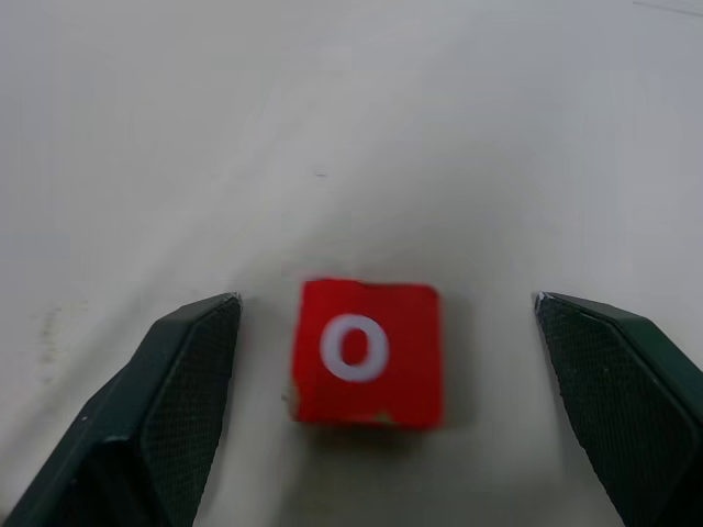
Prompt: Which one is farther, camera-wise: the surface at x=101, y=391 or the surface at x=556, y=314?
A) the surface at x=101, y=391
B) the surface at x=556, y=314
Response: B) the surface at x=556, y=314

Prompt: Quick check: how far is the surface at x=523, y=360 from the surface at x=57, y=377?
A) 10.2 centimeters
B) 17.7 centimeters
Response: A) 10.2 centimeters

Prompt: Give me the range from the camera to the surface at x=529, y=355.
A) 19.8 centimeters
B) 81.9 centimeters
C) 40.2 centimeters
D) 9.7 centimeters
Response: D) 9.7 centimeters

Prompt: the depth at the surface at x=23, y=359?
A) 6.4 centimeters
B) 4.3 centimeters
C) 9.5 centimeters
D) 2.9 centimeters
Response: C) 9.5 centimeters

